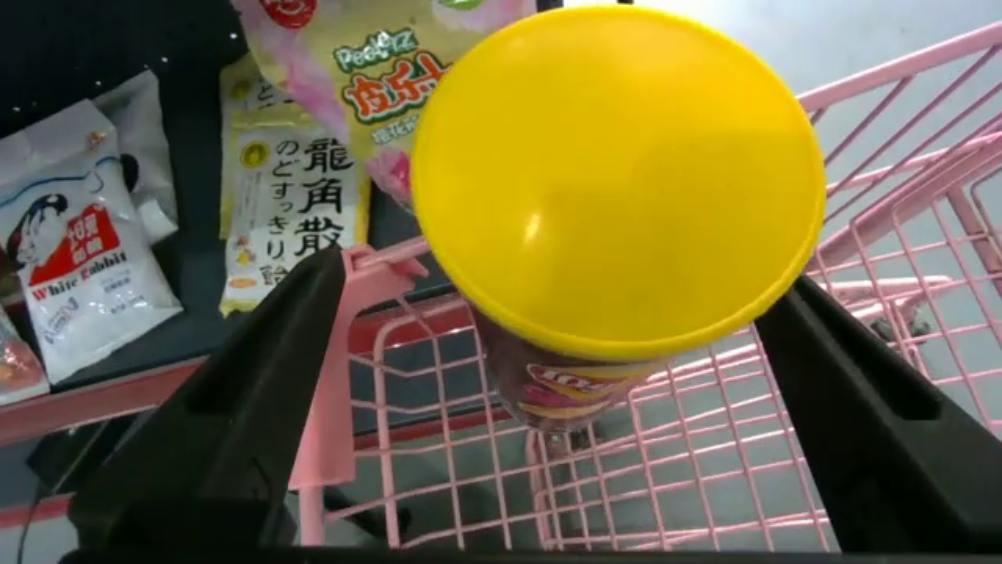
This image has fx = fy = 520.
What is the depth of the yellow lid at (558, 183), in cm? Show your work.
Physical size ≈ 6.5 cm
Opposite edges: (412, 183), (825, 183)
Size in the image = 825 − 412 = 413 px
Distance = focal length × physical size ÷ size in the image = 520 × 6.5 ÷ 413 = 8.2 cm
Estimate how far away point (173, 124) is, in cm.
50.7
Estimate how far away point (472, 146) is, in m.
0.087
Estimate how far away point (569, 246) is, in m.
0.080
